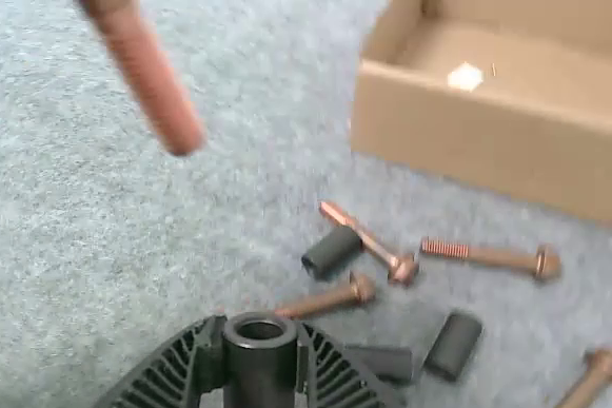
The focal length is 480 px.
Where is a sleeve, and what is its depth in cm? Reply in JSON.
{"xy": [258, 401], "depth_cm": 12.4}
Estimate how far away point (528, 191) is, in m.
0.283
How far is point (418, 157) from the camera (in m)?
0.297
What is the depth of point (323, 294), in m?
0.260
